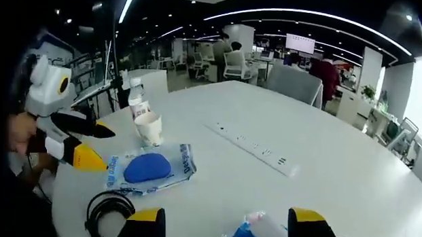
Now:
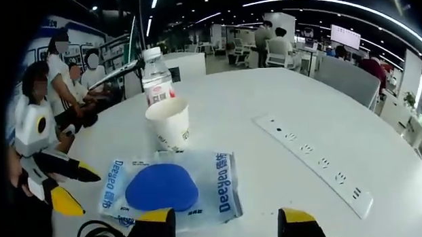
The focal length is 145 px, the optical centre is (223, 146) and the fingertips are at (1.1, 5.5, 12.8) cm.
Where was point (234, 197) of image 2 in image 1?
[191, 163]
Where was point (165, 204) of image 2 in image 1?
[151, 175]
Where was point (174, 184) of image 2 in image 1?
[155, 164]
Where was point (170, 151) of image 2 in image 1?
[151, 146]
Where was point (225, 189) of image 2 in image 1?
[186, 160]
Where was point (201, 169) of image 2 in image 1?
[171, 153]
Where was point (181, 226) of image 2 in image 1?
[162, 184]
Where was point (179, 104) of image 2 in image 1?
[155, 115]
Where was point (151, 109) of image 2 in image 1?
[137, 119]
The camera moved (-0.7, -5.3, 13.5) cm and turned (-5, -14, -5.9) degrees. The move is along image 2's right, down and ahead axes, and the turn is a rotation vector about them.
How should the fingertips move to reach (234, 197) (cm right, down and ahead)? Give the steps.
Match in image 1: (191, 163)
Lens distortion: small
Corrected for the turn = (191, 163) rotated by (5, 14, 5.9) degrees = (226, 149)
Disparity in y = 149 - 197 = -48 px
Pixels from centre = 149 - 146 = 3 px
Depth = (focal length * move down - pixels from centre * move ahead) / disparity = (145 * (-5.3) - 3 * 13.5) / (-48) = (-768.5 - 40.5) / (-48) = -809 / (-48) = 16.9 cm
Right of the camera: about 1.4 cm
Down from the camera: about 6.1 cm
Offset = (right, down, depth) - fingertips = (1.4, 6.1, 16.9) - (1.1, 5.5, 12.8) = (0.3, 0.6, 4.1) cm
If I closed now, would that point be between the fingertips? no
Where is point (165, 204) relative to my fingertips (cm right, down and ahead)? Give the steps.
Match in image 1: (151, 175)
Lens distortion: too large to triangulate
Estimated depth: about 16.5 cm
Right of the camera: about -7.4 cm
Down from the camera: about 7.4 cm
Offset = (right, down, depth) - fingertips = (-7.4, 7.4, 16.5) - (1.1, 5.5, 12.8) = (-8.5, 1.9, 3.7) cm
If I closed now, would that point be between the fingertips? no
